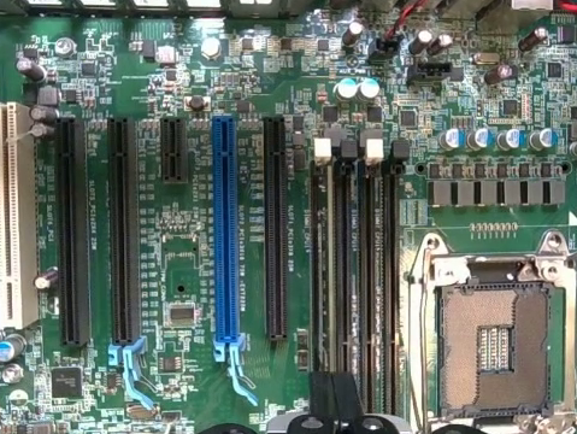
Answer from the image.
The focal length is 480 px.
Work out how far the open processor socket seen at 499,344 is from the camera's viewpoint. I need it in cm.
Estimated at 20.9 cm.

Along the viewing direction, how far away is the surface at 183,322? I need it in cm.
Roughly 20.1 cm from the viewpoint.

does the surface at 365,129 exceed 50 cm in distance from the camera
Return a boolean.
False

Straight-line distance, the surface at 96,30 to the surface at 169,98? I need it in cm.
Approximately 4.0 cm.

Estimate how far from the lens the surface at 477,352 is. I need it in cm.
20.8 cm.

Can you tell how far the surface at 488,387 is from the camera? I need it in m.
I'd say 0.209 m.

